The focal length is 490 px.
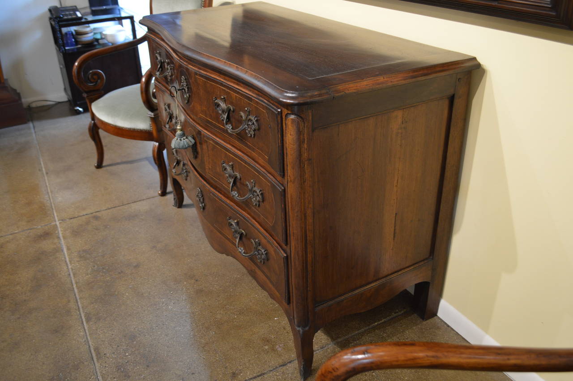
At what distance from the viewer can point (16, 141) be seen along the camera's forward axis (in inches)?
132

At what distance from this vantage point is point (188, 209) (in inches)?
101

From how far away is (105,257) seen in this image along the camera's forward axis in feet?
7.19

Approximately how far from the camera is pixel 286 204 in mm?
1296

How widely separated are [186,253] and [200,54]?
1051 millimetres

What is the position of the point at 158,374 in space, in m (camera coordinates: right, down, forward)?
(-0.42, 0.61, 1.61)

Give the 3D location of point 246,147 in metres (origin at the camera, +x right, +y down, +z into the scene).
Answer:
(-0.11, -0.12, 1.40)

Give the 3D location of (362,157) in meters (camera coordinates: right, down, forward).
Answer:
(0.20, -0.09, 1.29)

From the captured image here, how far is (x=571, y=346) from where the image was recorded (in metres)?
1.31

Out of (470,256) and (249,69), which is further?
(470,256)

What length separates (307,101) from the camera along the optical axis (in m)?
1.10

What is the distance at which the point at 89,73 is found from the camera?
2.74 meters

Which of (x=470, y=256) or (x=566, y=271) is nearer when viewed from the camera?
(x=566, y=271)

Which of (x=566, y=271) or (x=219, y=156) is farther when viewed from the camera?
(x=219, y=156)

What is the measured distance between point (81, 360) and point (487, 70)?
5.20 feet

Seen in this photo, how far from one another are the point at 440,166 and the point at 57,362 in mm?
1427

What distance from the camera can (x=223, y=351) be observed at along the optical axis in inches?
66.3

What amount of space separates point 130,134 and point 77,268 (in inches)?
29.6

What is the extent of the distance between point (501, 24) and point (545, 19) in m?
0.15

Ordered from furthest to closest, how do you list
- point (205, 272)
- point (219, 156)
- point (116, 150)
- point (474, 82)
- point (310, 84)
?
1. point (116, 150)
2. point (205, 272)
3. point (219, 156)
4. point (474, 82)
5. point (310, 84)

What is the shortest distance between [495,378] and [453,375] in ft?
0.42

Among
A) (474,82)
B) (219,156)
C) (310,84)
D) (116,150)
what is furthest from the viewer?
(116,150)

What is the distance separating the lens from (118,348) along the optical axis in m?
1.72
